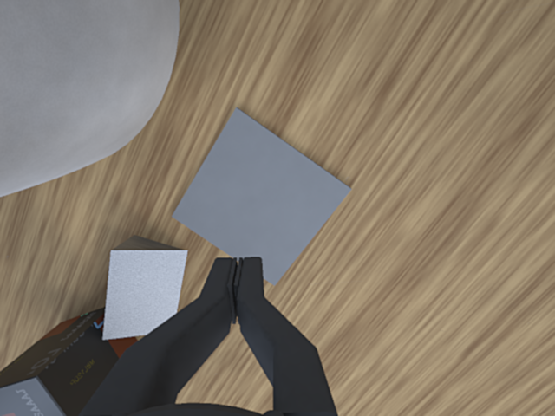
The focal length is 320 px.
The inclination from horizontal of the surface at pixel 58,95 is 89 deg.
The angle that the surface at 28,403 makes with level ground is 0 deg.
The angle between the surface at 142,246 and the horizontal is 89 deg.
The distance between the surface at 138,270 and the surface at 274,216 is 11.3 centimeters.
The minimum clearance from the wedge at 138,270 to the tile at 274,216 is 1.9 centimeters.
